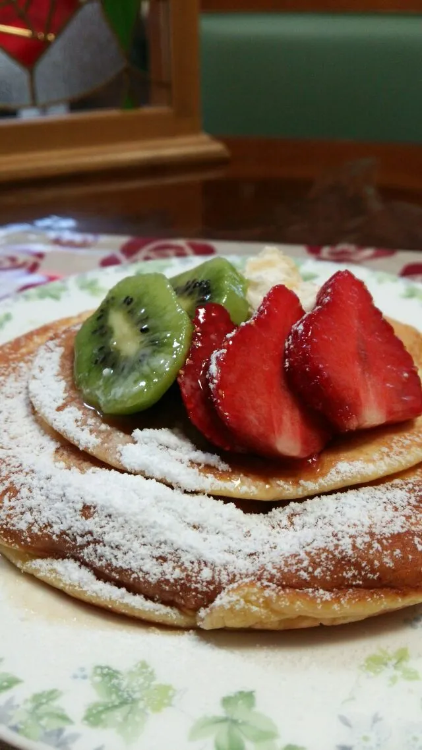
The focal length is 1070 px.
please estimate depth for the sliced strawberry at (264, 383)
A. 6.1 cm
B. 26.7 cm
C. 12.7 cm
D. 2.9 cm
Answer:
B
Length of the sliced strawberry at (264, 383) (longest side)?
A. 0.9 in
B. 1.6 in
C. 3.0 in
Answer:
B
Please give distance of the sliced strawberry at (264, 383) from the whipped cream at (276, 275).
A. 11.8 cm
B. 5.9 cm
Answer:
B
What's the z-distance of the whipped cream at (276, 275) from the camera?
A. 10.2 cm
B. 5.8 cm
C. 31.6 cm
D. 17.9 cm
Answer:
C
